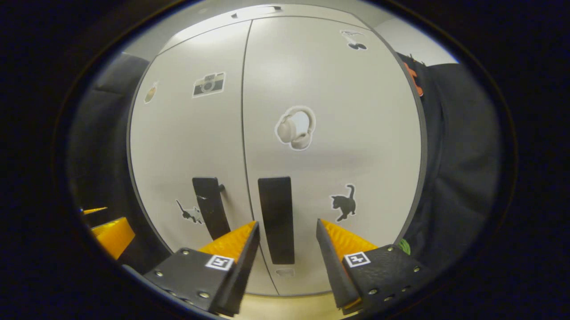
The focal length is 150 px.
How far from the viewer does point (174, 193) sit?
0.542ft

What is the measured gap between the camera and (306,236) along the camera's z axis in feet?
0.57

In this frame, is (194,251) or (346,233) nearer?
(194,251)

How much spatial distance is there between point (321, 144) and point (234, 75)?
0.490ft

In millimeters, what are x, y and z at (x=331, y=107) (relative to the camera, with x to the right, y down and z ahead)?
(54, -73, 147)

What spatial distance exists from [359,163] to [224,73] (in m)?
0.22

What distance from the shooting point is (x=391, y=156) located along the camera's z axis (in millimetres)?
153

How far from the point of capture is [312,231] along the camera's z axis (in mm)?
171

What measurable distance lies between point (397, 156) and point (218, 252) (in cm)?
23.5

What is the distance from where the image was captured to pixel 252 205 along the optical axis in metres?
0.17

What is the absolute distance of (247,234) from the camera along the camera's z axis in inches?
4.53

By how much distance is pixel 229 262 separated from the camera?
0.205 ft

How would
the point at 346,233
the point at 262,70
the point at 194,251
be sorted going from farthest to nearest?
the point at 262,70 → the point at 346,233 → the point at 194,251

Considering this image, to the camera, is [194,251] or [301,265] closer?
[194,251]

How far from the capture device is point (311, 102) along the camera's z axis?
0.15 m

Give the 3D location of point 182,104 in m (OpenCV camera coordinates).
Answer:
(-0.148, -0.096, 0.147)

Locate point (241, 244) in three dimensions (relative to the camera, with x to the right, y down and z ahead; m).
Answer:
(-0.036, 0.075, 0.095)

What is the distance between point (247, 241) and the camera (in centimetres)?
10.1

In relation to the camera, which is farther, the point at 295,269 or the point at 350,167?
the point at 295,269

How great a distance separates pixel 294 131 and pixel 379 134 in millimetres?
109

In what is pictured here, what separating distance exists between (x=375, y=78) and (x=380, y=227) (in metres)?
0.26

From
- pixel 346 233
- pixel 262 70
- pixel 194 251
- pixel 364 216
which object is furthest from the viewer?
pixel 364 216

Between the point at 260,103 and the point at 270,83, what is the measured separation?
0.03 metres
